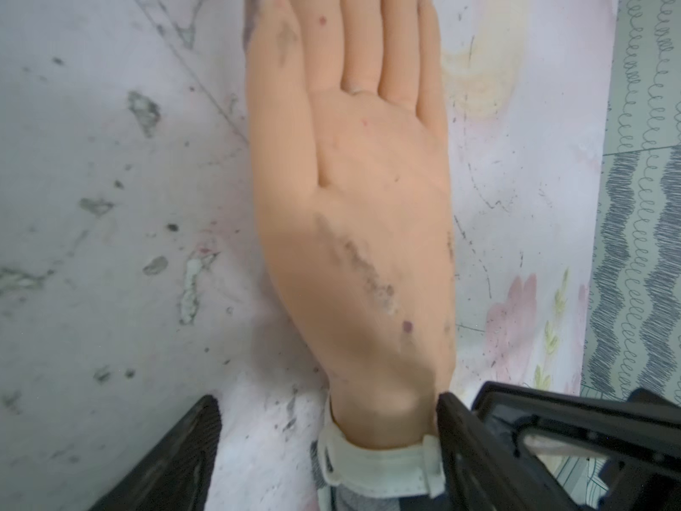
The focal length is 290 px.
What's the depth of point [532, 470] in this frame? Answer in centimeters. ~10 cm
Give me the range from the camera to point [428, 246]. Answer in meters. ~0.10 m
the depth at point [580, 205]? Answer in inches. ~14 in
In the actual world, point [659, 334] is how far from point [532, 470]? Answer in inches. ~19 in
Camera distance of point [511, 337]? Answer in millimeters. ~255 mm
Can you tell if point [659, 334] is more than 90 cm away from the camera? no
